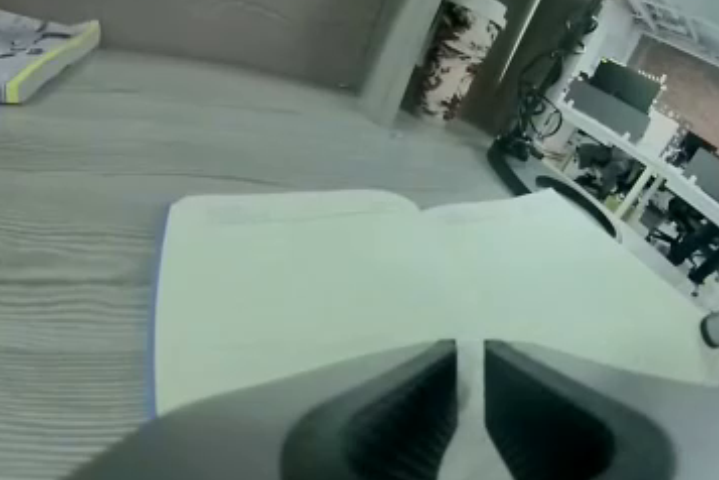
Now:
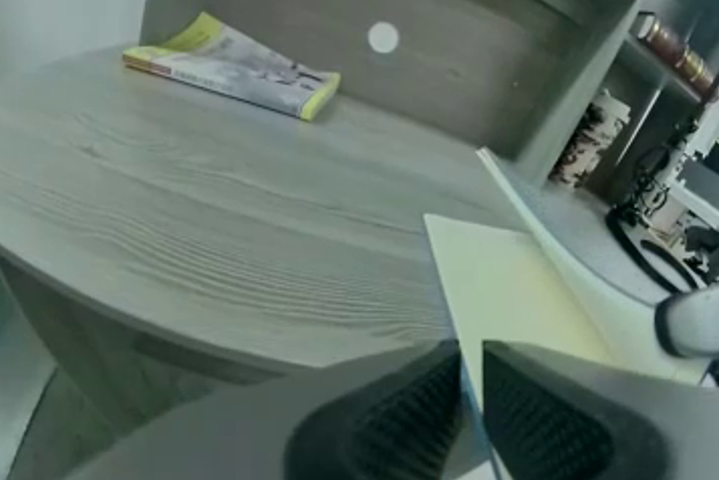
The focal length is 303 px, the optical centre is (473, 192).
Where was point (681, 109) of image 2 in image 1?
[573, 6]
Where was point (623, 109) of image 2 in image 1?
[497, 9]
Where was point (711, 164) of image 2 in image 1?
[598, 83]
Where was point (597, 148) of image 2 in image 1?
[466, 63]
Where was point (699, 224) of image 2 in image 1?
[590, 142]
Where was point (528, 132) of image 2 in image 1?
[372, 53]
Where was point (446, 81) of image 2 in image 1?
out of view
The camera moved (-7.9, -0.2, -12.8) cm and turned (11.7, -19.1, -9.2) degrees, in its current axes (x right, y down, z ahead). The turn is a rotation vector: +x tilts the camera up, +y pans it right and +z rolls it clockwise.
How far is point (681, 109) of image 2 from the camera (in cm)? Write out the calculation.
In image 1: (573, 6)
Lens distortion: too large to triangulate
Depth by eye ≈ 53.1 cm
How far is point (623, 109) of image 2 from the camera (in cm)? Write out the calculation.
In image 1: (497, 9)
Lens distortion: too large to triangulate
Depth by eye ≈ 49.5 cm
